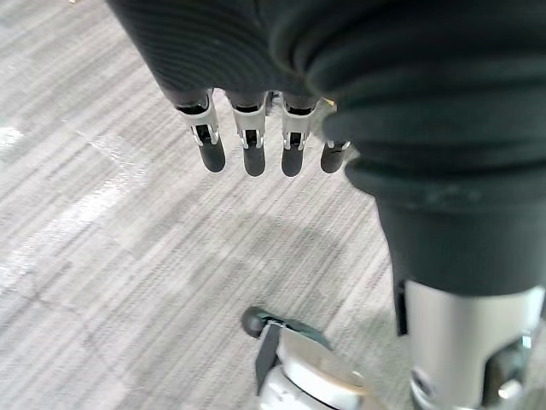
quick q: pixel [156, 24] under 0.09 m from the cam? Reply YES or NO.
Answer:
YES
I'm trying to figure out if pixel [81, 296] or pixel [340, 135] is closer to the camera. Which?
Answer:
Looks like pixel [340, 135].
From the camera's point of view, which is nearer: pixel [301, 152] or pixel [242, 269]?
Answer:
It looks like pixel [301, 152] is nearer.
